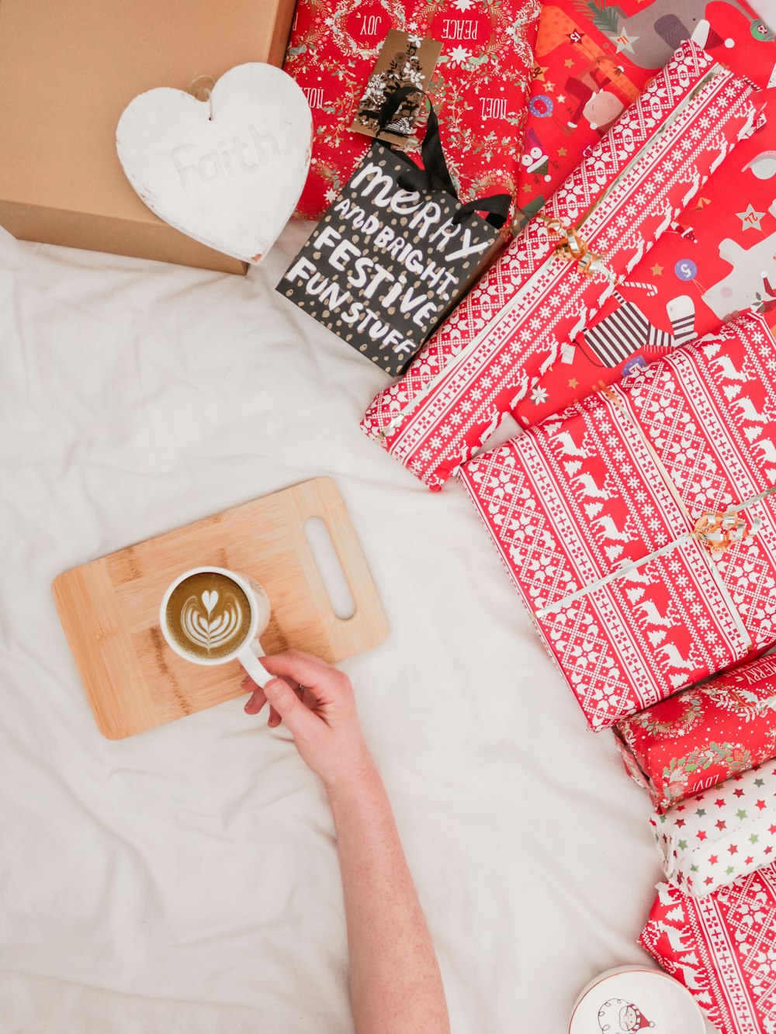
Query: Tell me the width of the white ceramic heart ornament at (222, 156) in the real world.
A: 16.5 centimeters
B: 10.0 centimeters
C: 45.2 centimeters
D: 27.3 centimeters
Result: A
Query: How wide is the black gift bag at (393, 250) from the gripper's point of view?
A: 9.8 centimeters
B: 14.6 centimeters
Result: B
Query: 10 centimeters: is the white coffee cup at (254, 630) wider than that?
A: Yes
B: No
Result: B
